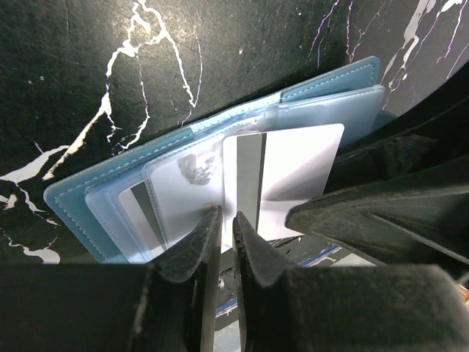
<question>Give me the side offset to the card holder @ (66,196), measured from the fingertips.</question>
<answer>2.2 inches left</answer>
